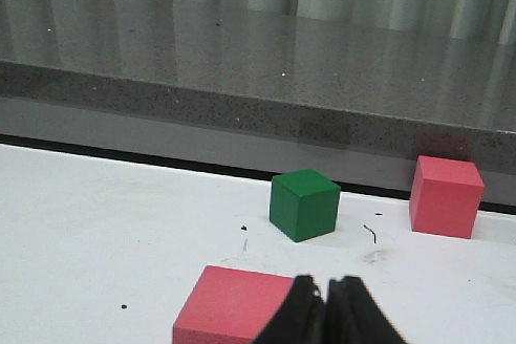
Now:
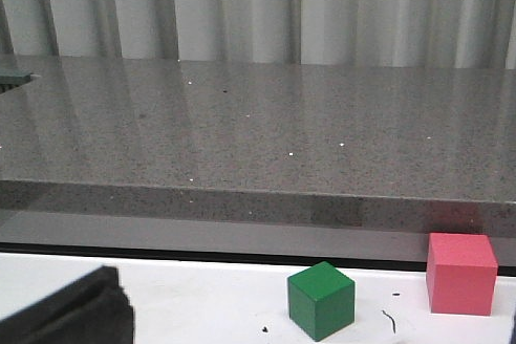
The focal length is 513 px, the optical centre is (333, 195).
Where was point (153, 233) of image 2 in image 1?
[134, 133]
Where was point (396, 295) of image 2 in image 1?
[379, 215]
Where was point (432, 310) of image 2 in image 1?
[414, 229]
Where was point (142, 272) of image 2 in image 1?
[119, 170]
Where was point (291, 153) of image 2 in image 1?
[283, 74]
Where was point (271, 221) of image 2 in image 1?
[258, 131]
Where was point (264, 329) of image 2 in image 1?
[243, 228]
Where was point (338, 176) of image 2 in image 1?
[330, 95]
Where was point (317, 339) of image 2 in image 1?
[297, 240]
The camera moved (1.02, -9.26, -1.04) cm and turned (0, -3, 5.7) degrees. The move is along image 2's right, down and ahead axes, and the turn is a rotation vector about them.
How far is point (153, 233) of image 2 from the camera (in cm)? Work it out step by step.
Match in image 1: (134, 133)
Lens distortion: small
Without the rotation = (134, 133) rotated by (0, 3, -5.7) degrees = (159, 153)
Parallax in y = 153 − 233 = -80 px
Pixels from centre = 153 − 195 = -42 px
Depth = (focal length × move down − pixels from centre × move ahead) / parallax = (513 × (-9.26) − (-42) × (-1.04)) / (-80) = (-4750.38 − 43.68) / (-80) = -4794.06 / (-80) = 59.9 cm
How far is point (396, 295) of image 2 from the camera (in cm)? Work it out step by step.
Match in image 1: (379, 215)
Lens distortion: small
Without the rotation = (379, 215) rotated by (0, 3, -5.7) degrees = (408, 209)
Parallax in y = 209 − 295 = -86 px
Pixels from centre = 209 − 195 = 14 px
Depth = (focal length × move down − pixels from centre × move ahead) / parallax = (513 × (-9.26) − 14 × (-1.04)) / (-86) = (-4750.38 − (-14.56)) / (-86) = -4735.82 / (-86) = 55.1 cm
